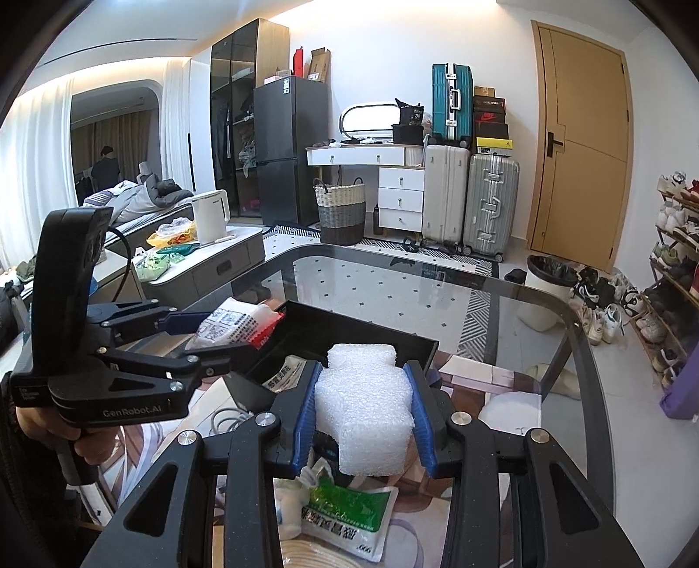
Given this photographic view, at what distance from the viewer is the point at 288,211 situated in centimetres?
235.3

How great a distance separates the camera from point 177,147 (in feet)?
8.487

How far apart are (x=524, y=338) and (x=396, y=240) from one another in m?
1.696

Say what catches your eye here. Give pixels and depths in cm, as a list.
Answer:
- white foam block (365,411): 8.4 cm

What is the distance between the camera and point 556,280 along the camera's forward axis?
2.785 ft

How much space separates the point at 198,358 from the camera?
5.27 inches

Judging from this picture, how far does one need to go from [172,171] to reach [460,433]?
3839mm

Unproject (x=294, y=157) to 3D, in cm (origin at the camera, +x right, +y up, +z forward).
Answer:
(-46.8, 107.5, 206.9)

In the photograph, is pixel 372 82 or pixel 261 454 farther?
pixel 372 82

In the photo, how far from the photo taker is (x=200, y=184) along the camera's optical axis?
2.854 metres

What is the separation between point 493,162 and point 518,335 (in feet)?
4.854

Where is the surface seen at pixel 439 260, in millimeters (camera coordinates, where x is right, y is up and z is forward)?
(579, 157, 1677)

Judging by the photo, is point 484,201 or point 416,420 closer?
point 416,420

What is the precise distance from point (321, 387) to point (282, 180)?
242.2cm

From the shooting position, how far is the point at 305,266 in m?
0.616

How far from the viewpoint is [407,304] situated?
479 mm

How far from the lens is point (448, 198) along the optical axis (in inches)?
65.95

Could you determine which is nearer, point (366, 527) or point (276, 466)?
point (276, 466)
